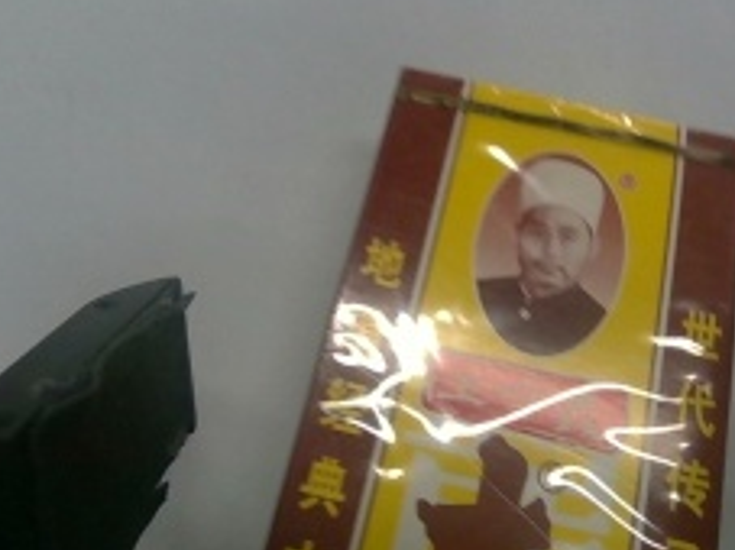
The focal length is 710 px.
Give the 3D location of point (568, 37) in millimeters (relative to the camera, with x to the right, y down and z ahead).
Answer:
(43, -50, 145)

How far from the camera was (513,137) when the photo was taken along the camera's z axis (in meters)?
0.11

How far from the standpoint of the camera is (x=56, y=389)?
6.8 centimetres

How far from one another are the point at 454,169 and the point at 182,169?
5.9 cm

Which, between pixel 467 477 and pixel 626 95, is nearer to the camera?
pixel 467 477

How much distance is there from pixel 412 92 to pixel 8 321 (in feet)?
0.27

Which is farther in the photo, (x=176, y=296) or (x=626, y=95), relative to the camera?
(x=626, y=95)

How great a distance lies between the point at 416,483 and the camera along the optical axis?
0.307 ft

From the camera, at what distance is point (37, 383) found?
0.07m

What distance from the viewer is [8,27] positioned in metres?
0.15

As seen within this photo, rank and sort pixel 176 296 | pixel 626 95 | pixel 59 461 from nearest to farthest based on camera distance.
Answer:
pixel 59 461
pixel 176 296
pixel 626 95

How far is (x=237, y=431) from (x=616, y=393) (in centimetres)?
6.3

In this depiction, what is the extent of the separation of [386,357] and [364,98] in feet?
0.21

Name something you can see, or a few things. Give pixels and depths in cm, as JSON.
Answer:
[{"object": "white sheet", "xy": [66, 79], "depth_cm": 14.9}]

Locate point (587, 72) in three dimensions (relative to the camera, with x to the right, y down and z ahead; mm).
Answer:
(46, -42, 142)

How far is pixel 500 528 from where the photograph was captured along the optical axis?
0.299 feet

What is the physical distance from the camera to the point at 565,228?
0.10 m

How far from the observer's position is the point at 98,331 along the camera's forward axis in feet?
0.26
